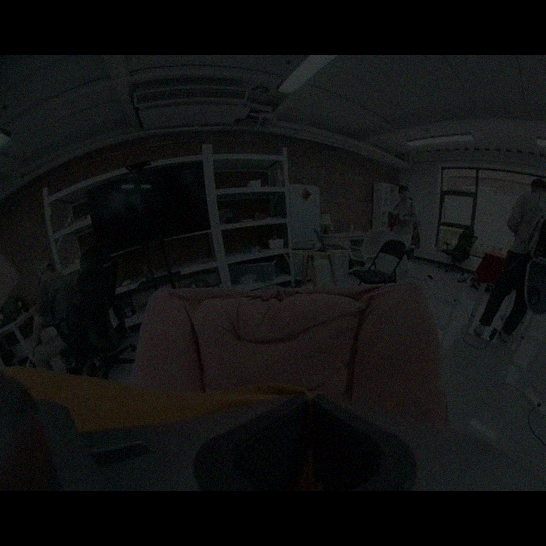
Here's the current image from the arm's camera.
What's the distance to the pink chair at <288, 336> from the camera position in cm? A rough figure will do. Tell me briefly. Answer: Roughly 33 centimeters.
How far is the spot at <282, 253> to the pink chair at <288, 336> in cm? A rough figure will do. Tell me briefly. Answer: I get 262 centimeters.
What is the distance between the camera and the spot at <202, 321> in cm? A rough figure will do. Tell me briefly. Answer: It's roughly 40 centimeters from the lens.
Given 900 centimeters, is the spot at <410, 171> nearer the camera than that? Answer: Yes
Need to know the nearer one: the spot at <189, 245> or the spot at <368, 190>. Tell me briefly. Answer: The spot at <189, 245> is the nearer one.
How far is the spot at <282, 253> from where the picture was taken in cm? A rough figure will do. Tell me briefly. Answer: It's about 292 centimeters away.
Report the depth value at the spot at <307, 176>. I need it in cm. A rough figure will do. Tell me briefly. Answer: It's roughly 318 centimeters from the lens.
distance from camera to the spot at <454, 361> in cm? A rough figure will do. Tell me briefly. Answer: Maybe 89 centimeters.
